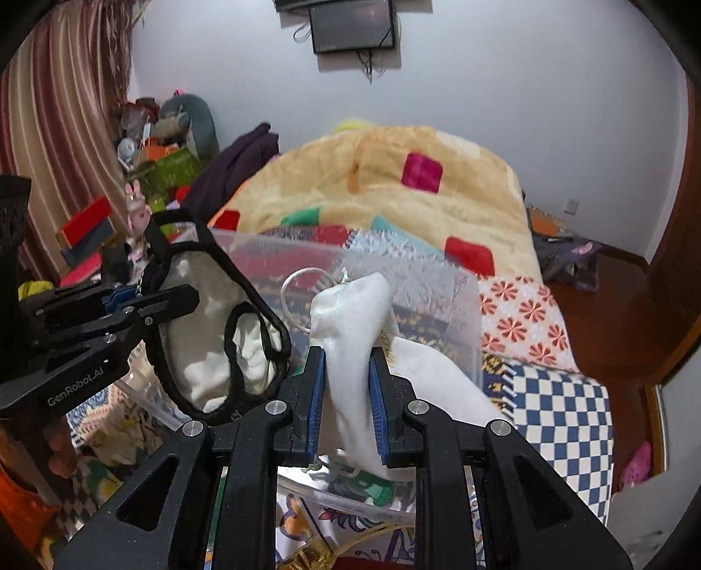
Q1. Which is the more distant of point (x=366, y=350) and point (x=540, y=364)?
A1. point (x=540, y=364)

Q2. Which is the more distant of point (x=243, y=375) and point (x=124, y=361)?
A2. point (x=243, y=375)

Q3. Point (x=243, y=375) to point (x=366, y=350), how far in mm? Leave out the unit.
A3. 106

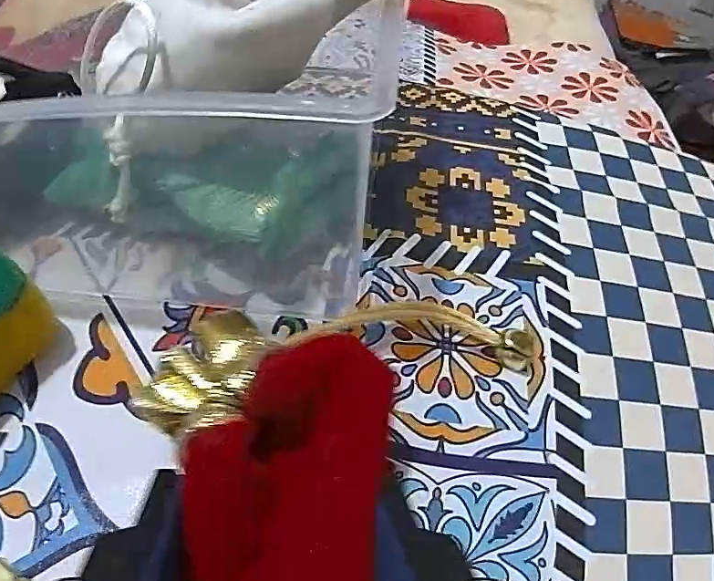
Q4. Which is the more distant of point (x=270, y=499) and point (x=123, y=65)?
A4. point (x=123, y=65)

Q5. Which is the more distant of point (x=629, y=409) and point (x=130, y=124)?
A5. point (x=629, y=409)

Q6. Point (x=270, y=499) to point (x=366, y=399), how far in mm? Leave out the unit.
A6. 29

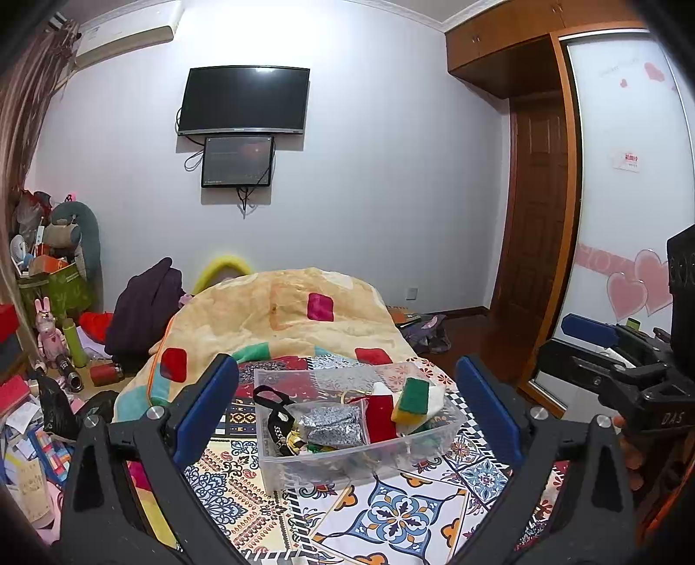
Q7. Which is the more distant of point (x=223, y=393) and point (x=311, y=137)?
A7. point (x=311, y=137)

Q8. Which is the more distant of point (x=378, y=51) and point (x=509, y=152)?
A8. point (x=509, y=152)

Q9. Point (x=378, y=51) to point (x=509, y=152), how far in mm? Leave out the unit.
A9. 1386

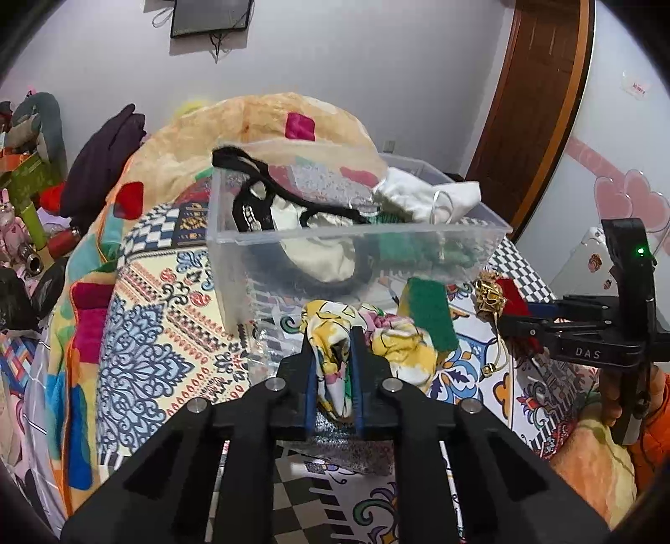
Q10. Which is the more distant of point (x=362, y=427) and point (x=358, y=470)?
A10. point (x=358, y=470)

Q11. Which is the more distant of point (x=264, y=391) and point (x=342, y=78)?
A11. point (x=342, y=78)

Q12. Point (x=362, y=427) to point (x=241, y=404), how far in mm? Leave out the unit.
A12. 37

